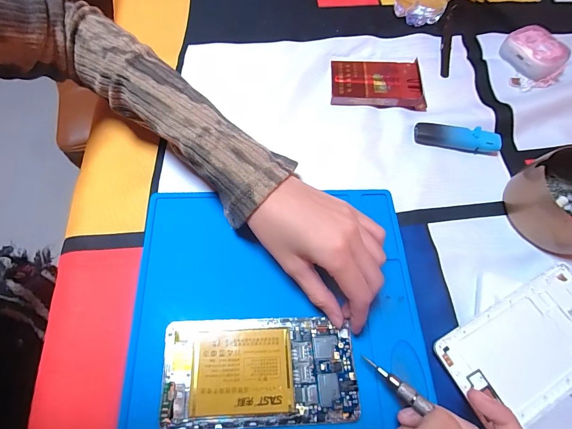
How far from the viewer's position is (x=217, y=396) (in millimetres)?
238

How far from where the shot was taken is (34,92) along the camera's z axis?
1.037m

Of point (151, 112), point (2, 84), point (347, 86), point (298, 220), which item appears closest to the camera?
point (298, 220)

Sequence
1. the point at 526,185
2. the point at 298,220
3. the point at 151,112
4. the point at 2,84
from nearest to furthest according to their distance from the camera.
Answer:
the point at 298,220, the point at 151,112, the point at 526,185, the point at 2,84

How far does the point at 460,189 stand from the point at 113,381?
0.348 meters

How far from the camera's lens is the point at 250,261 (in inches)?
11.25

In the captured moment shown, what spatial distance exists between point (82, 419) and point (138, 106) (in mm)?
240

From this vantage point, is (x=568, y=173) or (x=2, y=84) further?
(x=2, y=84)

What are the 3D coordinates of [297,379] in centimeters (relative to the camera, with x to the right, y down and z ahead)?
(0.8, 12.0, 24.7)

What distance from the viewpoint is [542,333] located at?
27.2 centimetres

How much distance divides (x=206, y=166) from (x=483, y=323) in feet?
0.817

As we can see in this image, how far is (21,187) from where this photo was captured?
1.119 meters

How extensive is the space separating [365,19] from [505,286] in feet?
1.155

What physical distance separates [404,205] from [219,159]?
0.603 ft

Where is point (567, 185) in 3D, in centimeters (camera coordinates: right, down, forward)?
(27.7, -3.0, 33.9)

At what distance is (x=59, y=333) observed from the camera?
0.252 meters

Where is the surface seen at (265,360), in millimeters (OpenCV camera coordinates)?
(-16, 108, 249)

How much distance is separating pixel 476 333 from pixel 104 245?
31.6cm

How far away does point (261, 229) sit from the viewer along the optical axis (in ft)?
0.810

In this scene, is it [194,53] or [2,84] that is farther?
[2,84]

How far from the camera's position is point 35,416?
0.232 m

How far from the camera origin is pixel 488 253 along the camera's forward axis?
30.5cm

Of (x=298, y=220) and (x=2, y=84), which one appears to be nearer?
(x=298, y=220)
